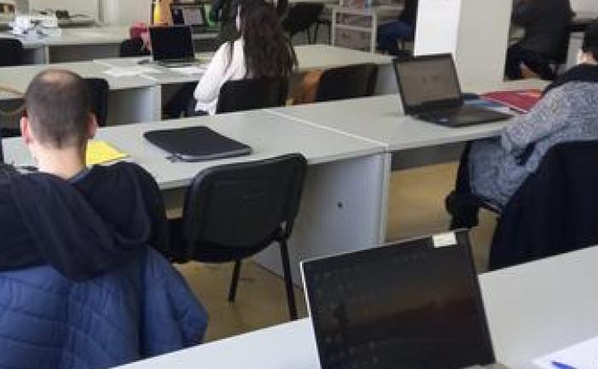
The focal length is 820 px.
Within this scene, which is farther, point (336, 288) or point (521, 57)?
point (521, 57)

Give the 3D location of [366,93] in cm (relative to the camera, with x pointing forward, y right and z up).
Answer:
(469, 38, 52)

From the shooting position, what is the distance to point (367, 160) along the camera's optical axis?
3036 millimetres

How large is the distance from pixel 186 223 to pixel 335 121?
1.03 meters

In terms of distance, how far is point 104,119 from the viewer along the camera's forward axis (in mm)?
4096

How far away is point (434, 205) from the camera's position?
4620mm

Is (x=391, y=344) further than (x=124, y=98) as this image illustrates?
No

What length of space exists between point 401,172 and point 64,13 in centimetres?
317

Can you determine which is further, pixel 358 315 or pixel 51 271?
pixel 51 271

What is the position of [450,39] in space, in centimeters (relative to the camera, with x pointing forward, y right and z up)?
(530, 97, 93)

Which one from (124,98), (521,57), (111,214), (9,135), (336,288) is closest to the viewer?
(336,288)

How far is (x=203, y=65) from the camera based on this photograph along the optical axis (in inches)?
178

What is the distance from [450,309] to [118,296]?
29.8 inches

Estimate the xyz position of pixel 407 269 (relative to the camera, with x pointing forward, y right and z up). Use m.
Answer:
(1.41, 0.18, -0.14)

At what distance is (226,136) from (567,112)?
120cm

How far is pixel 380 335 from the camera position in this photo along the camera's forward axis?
136 cm

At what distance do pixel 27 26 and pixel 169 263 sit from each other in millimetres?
3832

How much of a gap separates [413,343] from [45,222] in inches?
31.3

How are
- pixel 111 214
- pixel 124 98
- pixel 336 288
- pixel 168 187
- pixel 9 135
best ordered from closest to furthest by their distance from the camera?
pixel 336 288, pixel 111 214, pixel 168 187, pixel 9 135, pixel 124 98

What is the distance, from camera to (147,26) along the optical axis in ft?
17.0

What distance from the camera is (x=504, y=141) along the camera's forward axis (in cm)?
307

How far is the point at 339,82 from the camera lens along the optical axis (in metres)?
4.38

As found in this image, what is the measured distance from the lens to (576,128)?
2.87m
